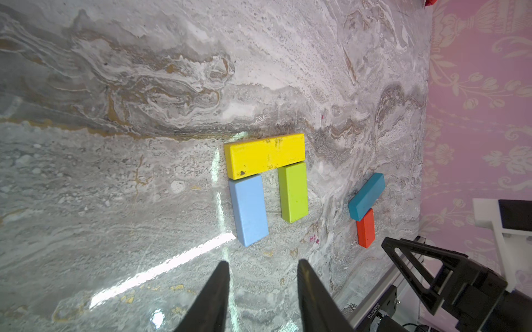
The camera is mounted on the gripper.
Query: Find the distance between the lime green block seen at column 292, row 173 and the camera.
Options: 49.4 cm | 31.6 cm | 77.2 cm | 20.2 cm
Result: 20.2 cm
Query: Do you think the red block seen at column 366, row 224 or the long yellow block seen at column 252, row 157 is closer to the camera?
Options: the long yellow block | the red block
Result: the long yellow block
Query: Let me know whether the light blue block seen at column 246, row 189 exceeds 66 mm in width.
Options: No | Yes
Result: No
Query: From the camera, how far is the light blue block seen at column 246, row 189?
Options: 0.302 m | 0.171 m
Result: 0.171 m
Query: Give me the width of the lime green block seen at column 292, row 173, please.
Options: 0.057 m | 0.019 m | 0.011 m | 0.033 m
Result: 0.033 m
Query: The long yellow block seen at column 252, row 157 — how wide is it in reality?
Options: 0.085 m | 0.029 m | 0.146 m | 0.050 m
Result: 0.029 m
